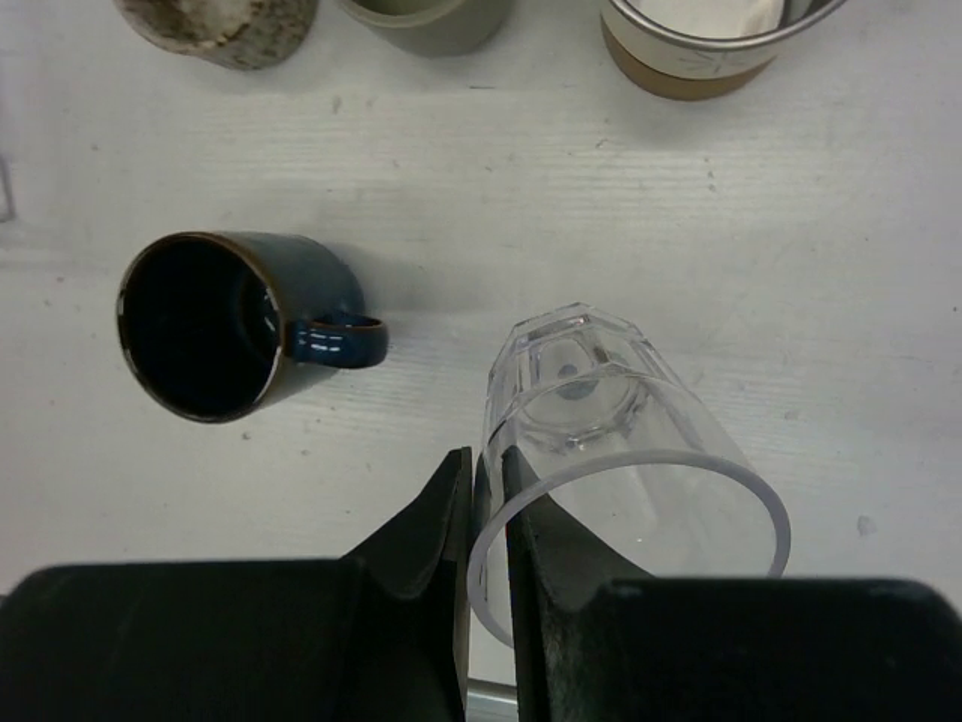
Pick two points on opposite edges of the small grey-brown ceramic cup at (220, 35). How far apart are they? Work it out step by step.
True span ≈ 6.0 cm
Endpoints: (142, 35), (305, 35)
Apparent span = 305 - 142 = 163 px
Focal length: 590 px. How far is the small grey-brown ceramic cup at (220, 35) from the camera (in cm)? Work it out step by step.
Depth = focal length × true span / apparent span = 590 × 6.0 / 163 = 21.7 cm
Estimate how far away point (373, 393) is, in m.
0.272
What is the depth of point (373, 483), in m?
0.281
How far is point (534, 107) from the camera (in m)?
0.233
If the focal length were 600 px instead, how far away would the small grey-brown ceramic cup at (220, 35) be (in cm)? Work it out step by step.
Depth = focal length × true span / apparent span = 600 × 6.0 / 163 = 22.1 cm
